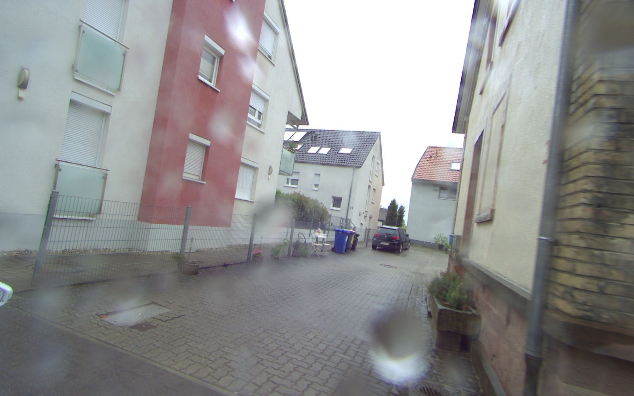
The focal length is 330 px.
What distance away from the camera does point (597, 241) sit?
189cm

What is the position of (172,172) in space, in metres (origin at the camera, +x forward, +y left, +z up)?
(8.81, 3.96, 0.90)

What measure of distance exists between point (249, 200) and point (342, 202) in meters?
14.8

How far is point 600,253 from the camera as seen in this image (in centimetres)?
188

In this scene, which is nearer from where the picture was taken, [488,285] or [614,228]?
[614,228]

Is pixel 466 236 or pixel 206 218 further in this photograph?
pixel 206 218

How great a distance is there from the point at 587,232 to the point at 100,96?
29.2 feet

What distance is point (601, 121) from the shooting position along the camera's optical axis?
1942mm

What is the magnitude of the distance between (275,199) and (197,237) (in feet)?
18.1

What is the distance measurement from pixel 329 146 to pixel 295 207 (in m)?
14.4

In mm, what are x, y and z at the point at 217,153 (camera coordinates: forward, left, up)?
(10343, 3216, 1618)

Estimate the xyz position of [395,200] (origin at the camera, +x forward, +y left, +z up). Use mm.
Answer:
(37912, -8946, 685)

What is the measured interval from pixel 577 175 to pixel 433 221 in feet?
91.9

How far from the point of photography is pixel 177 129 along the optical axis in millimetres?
8810

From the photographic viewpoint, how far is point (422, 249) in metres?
24.4

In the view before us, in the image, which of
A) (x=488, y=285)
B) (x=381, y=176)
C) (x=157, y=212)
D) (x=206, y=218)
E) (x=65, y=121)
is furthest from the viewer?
(x=381, y=176)

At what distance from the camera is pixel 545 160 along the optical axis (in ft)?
9.39

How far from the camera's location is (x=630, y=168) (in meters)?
1.86

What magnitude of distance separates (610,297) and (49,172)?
8683 mm

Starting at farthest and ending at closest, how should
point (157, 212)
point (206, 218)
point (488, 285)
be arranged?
1. point (206, 218)
2. point (157, 212)
3. point (488, 285)

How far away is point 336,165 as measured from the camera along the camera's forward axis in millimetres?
27415

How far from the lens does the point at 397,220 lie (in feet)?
123

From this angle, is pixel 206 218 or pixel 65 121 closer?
pixel 65 121
